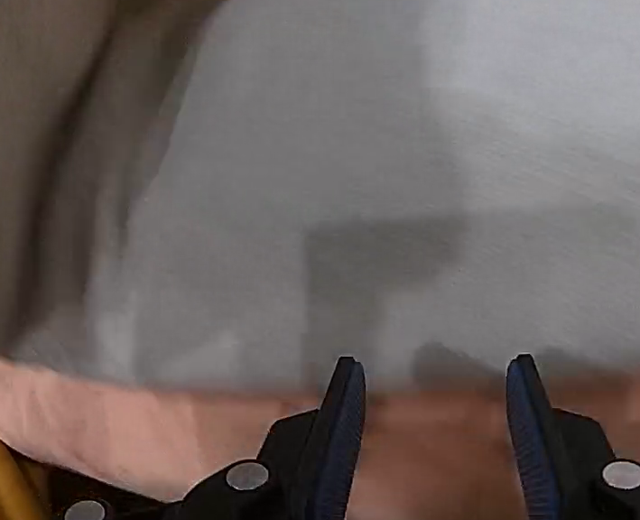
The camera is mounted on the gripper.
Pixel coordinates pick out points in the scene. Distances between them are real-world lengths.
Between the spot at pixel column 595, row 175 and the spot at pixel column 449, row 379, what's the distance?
It comes to 7.5 cm.

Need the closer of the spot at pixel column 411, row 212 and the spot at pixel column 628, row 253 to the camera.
The spot at pixel column 628, row 253 is in front.

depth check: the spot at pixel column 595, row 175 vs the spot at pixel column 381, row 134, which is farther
The farther one is the spot at pixel column 381, row 134.

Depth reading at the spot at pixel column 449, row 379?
About 15.9 cm from the camera.

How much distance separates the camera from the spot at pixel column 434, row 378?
Close to 16.1 cm.

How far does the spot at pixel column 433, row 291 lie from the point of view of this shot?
16.5 cm, roughly.

